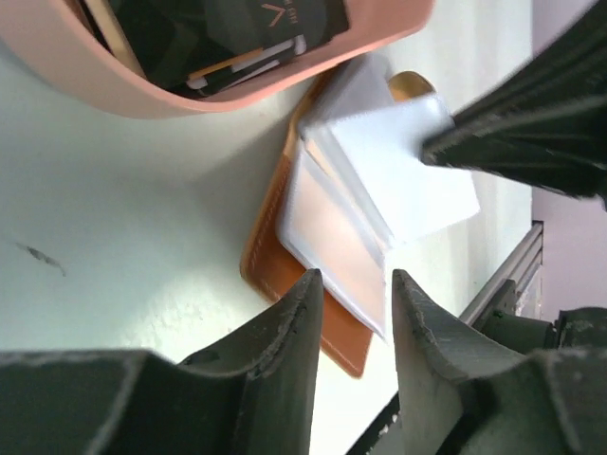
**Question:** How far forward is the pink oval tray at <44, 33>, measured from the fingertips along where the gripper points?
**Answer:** ~0.5 cm

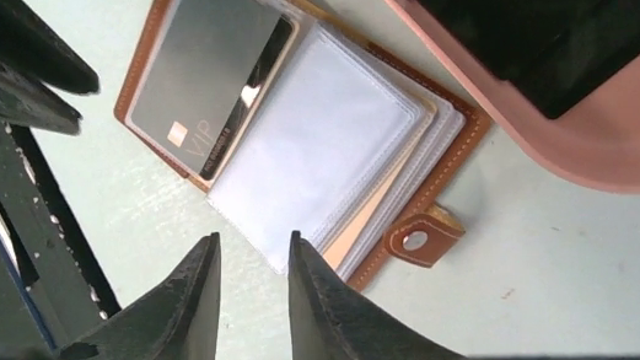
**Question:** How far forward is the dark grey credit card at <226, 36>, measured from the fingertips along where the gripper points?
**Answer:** ~11.6 cm

